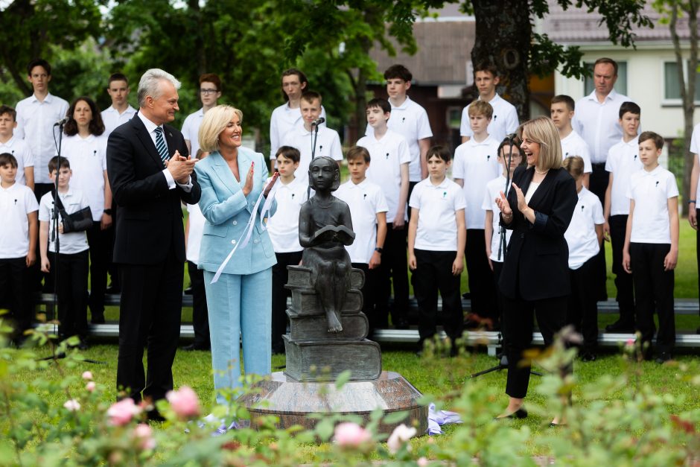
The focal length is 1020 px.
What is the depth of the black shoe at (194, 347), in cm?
1085.2
